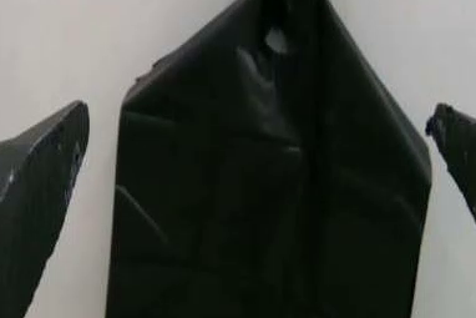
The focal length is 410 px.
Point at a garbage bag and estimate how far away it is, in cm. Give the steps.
Location: (273, 167)
Edge pixels: (120, 130), (426, 152)
Size in the image = √((426 - 120)² + (152 - 130)²) = 307 px
True size ≈ 28.6 cm
Depth = focal length · true size / size in the image = 410 · 28.6 / 307 = 38.2 cm
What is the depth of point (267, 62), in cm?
39.1
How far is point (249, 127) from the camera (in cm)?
39.3
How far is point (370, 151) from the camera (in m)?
0.356
